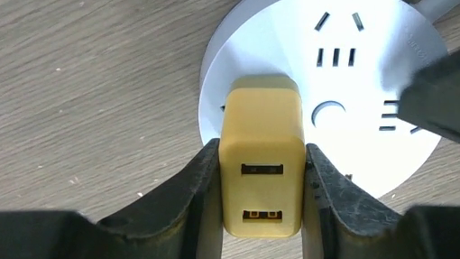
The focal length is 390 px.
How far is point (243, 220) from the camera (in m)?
0.123
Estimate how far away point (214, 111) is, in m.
0.154
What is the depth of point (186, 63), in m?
0.176
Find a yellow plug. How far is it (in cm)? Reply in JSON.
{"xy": [262, 151], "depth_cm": 11.3}
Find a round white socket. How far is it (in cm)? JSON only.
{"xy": [321, 29], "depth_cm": 14.3}
